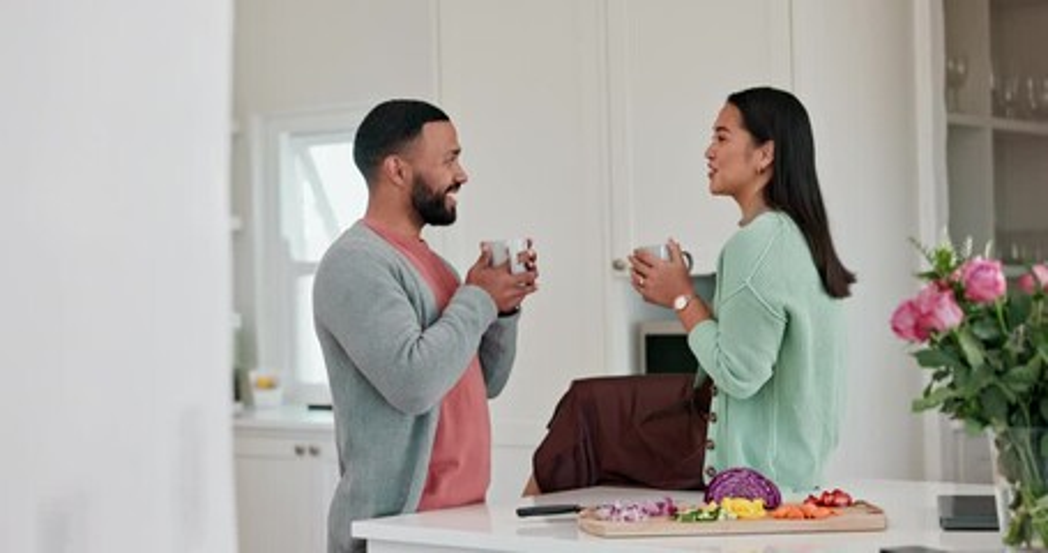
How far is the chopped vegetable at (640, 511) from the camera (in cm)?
212.7
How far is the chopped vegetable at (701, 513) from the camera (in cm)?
208.8
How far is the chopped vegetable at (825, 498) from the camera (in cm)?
216.0
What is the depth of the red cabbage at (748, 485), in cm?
216.2
